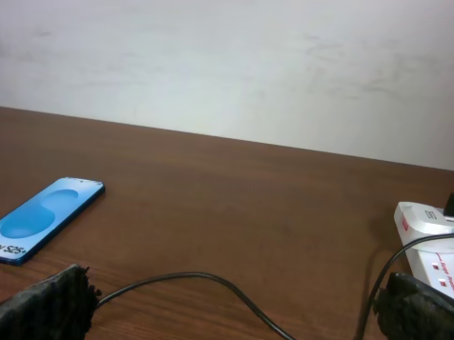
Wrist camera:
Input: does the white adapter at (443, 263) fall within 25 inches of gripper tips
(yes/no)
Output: Yes
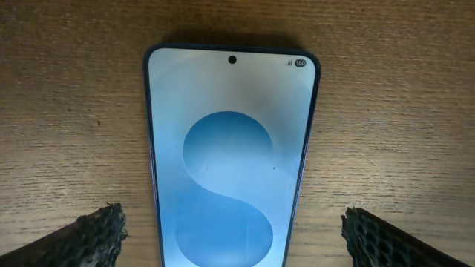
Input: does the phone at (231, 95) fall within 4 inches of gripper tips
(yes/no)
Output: Yes
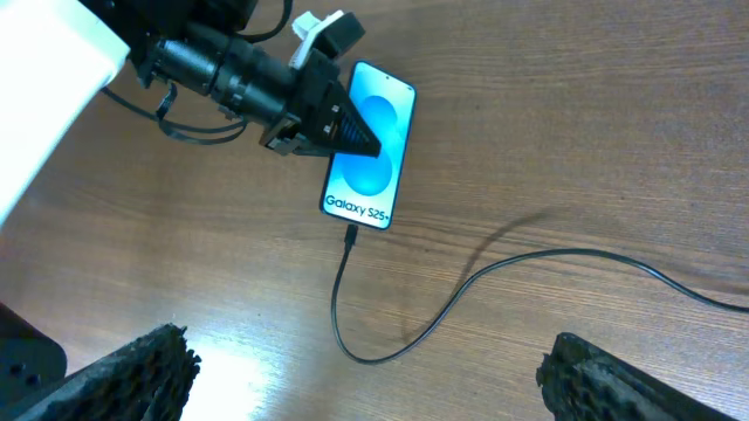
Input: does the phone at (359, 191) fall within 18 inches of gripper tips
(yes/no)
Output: Yes
